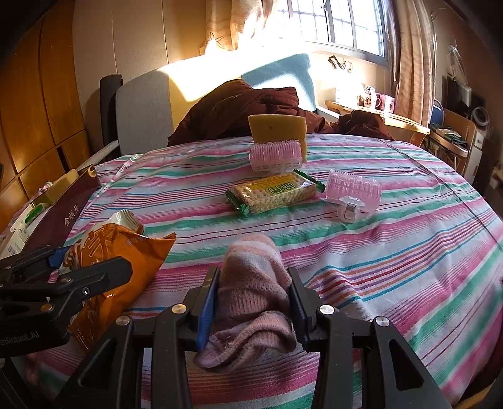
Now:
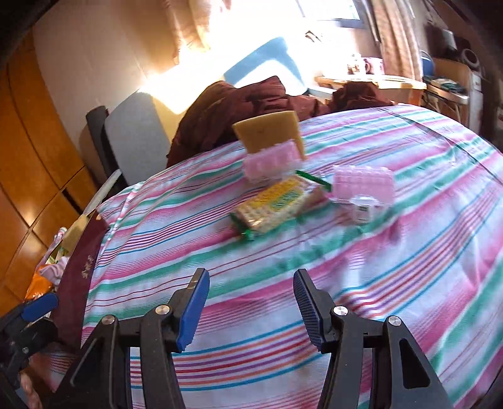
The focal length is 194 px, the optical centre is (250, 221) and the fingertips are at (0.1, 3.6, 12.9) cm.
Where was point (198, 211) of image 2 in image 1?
[195, 186]
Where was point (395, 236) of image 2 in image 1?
[375, 237]
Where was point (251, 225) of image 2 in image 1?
[247, 201]
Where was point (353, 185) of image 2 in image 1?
[345, 188]
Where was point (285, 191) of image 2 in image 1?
[283, 182]
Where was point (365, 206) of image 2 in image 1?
[352, 205]
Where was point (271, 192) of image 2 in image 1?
[269, 180]
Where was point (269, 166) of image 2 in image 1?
[273, 158]
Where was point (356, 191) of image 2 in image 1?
[346, 193]
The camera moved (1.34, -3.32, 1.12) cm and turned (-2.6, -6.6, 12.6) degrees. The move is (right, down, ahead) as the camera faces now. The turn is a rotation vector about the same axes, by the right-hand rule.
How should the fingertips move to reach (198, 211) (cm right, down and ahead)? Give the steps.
Match in image 1: (195, 186)
Lens distortion: small
Without the rotation = (195, 186) rotated by (2.6, 6.6, -12.6) degrees = (211, 188)
Shift in y = 188 - 211 = -23 px
Pixels from centre = 188 - 221 = -33 px
Depth = (focal length * move down - pixels from centre * move ahead) / shift = (194 * (-3.32) - (-33) * 1.12) / (-23) = (-644.08 - (-36.96)) / (-23) = -607.12 / (-23) = 26.4 cm
Right of the camera = (x - centre x) * depth / focal length = (198 - 250) * 26.4 / 194 = -7.1 cm
Down from the camera = (y - centre y) * depth / focal length = (211 - 221) * 26.4 / 194 = -1.4 cm
Offset = (right, down, depth) - fingertips = (-7.1, -1.4, 26.4) - (0.1, 3.6, 12.9) = (-7.2, -5.0, 13.5) cm
Between the fingers? no
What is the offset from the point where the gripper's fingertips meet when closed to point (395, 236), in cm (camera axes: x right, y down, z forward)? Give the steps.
Match in image 1: (375, 237)
Lens distortion: too large to triangulate
Depth by eye ≈ 13.5 cm
Right of the camera ≈ 12.7 cm
Down from the camera ≈ 1.4 cm
Offset = (right, down, depth) - fingertips = (12.7, 1.4, 13.5) - (0.1, 3.6, 12.9) = (12.6, -2.2, 0.6) cm
Between the fingers? no
